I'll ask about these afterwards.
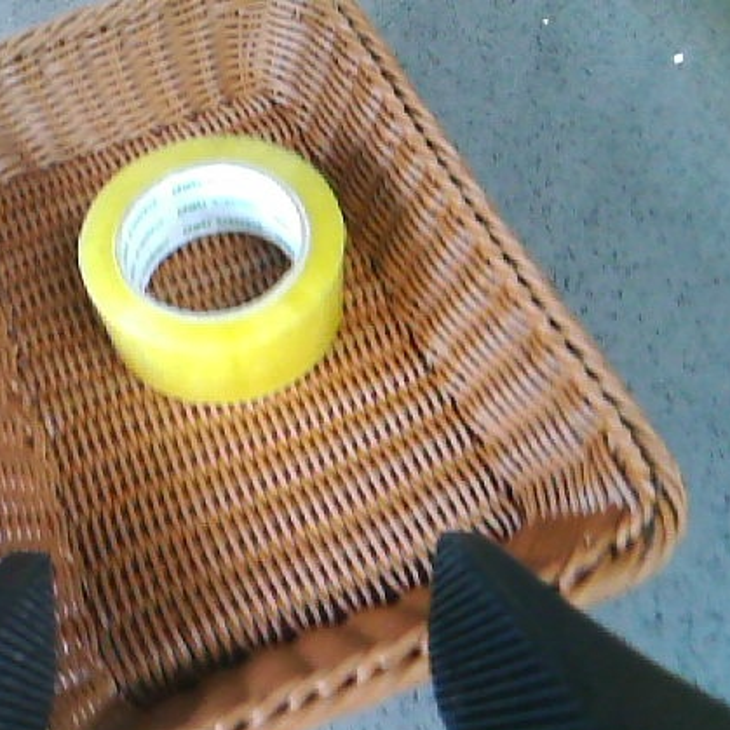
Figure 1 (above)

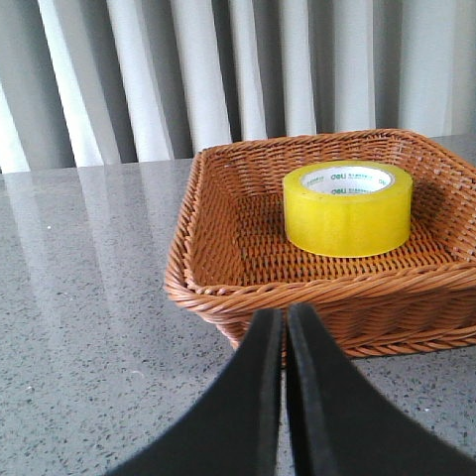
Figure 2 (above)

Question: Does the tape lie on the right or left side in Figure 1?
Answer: Left

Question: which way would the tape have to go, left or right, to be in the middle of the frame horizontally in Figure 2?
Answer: Left

